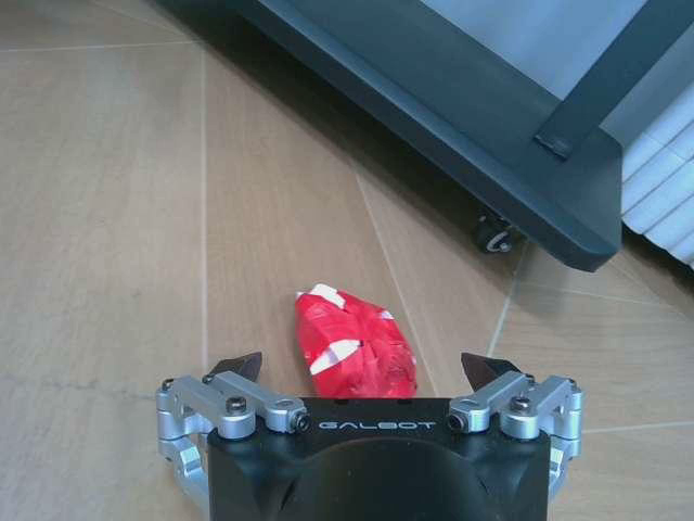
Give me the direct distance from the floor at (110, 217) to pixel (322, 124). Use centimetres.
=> Roughly 25.3 cm.
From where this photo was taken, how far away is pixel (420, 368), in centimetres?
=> Depth: 27.7 cm.
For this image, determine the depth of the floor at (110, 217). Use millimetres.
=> 247 mm.
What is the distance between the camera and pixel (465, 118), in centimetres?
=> Maybe 37.3 cm.
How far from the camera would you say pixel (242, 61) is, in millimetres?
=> Roughly 455 mm.
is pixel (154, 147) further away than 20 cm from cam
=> Yep
